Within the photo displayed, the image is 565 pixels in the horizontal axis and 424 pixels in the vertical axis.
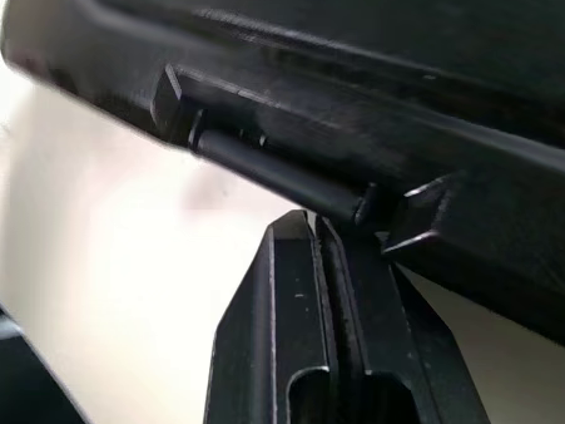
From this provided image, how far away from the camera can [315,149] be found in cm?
7.3

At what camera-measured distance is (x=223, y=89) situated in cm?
7.9

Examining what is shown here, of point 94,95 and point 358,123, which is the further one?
point 94,95

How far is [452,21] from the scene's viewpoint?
6.9cm

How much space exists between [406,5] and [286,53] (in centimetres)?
1.9

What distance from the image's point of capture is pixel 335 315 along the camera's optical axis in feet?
0.225

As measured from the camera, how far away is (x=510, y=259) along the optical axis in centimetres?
6.2

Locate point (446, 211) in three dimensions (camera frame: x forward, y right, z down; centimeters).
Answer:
(6.2, 2.0, 0.0)

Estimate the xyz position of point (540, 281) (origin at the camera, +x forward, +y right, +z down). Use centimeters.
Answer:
(6.2, 3.1, 0.8)

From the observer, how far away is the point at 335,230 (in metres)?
0.081

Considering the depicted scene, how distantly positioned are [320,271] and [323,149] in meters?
0.017

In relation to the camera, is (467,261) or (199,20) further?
(199,20)

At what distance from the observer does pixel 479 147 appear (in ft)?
0.207

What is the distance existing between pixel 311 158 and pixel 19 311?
0.430 ft

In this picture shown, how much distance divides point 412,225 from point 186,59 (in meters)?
0.050

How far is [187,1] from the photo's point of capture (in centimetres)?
8.8

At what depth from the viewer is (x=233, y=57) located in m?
0.081

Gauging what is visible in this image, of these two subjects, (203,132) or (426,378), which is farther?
(203,132)

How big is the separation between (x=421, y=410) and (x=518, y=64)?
0.147ft

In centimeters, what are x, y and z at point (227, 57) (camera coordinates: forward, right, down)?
(8.1, -0.9, -2.6)
